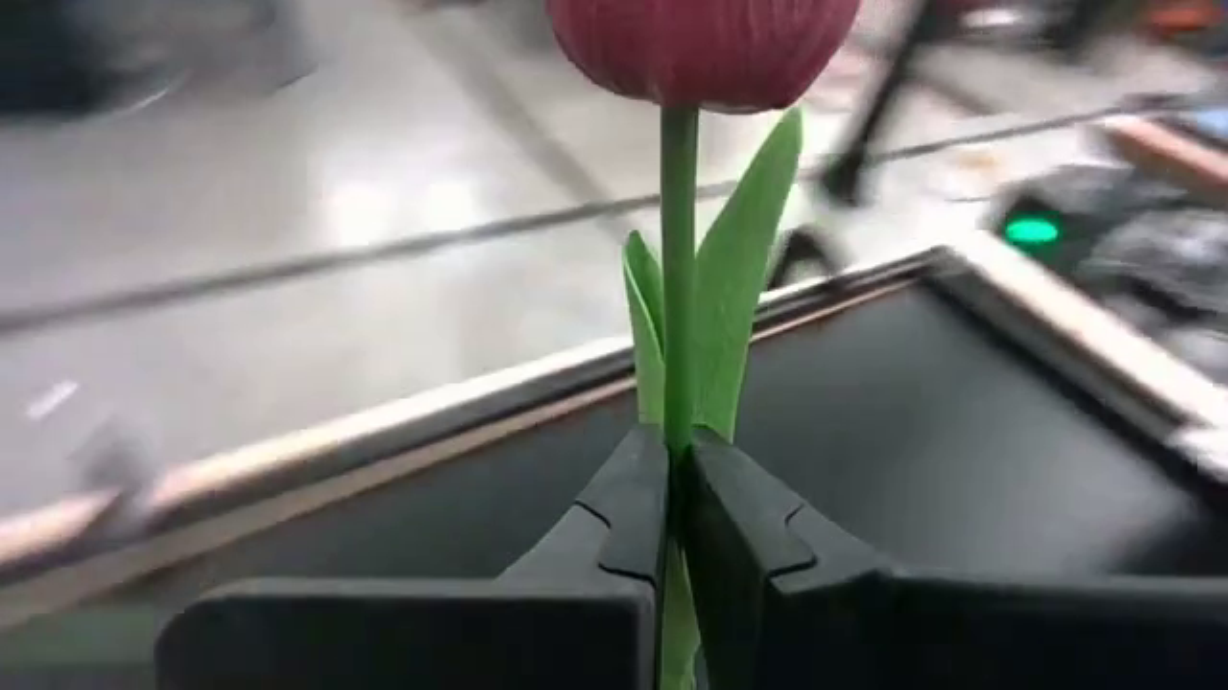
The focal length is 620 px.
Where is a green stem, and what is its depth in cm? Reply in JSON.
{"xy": [680, 117], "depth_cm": 8.8}
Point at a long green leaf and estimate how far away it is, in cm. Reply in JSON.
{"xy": [732, 269], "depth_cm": 11.5}
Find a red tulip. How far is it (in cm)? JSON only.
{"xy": [705, 54], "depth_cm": 8.0}
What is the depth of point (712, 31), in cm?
7.8
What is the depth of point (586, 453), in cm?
46.3
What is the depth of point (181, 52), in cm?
259.1
